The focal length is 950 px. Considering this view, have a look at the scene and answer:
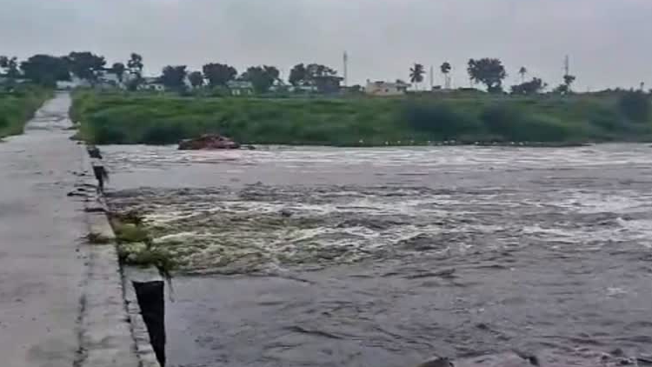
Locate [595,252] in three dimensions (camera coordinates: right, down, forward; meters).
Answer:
(4.05, 1.04, 14.36)

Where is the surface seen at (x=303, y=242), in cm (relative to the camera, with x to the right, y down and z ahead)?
(-34, 91, 1463)

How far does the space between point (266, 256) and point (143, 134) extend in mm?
42300

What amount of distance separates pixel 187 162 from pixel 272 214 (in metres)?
18.1

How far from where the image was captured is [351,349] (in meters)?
8.68

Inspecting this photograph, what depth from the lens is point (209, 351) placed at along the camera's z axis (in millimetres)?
8550

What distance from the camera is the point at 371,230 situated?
1619cm

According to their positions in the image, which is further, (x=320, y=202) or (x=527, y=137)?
(x=527, y=137)

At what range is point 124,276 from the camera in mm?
8412

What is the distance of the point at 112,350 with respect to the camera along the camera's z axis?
5662 mm

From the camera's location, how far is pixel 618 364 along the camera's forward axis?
7.76 m

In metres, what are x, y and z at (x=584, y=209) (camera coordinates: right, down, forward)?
(5.52, 0.55, 20.38)

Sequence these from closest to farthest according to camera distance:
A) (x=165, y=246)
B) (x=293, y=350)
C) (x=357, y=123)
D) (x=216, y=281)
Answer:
(x=293, y=350), (x=216, y=281), (x=165, y=246), (x=357, y=123)

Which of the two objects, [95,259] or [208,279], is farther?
[208,279]

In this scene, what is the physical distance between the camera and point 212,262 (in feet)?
41.8

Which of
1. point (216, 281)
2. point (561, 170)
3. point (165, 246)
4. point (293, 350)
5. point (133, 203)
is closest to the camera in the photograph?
point (293, 350)

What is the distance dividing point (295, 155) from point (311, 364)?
34.3 metres

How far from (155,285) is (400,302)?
357cm

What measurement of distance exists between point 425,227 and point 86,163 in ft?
36.5

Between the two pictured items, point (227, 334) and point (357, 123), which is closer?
point (227, 334)

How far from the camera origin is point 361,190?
24212 mm

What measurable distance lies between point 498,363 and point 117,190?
17816 millimetres

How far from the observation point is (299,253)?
13.6 m
